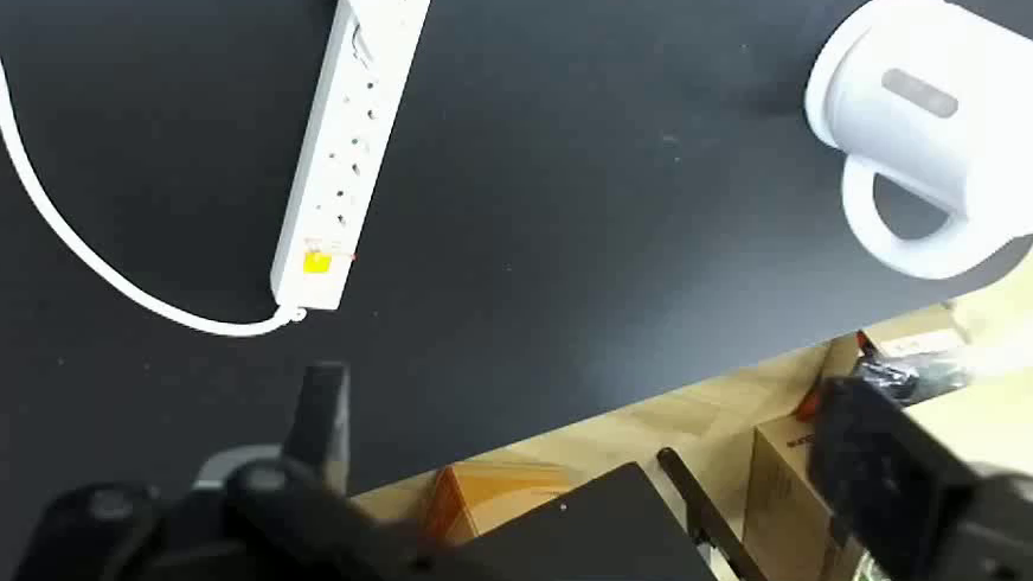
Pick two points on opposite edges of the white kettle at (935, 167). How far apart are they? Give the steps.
Actual span ≈ 21.8 cm
Edge pixels: (886, 266), (1005, 28)
Span in pixels = √((1005 − 886)² + (266 − 28)²) = 266 px
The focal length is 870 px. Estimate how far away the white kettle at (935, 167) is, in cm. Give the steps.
Depth = focal length × actual span / span in pixels = 870 × 21.8 / 266 = 71.3 cm
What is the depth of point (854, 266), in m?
0.874
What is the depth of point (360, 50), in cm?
58.6
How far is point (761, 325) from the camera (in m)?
0.882
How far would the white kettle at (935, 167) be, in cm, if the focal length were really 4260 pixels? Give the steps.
Depth = focal length × actual span / span in pixels = 4260 × 21.8 / 266 = 349.1 cm
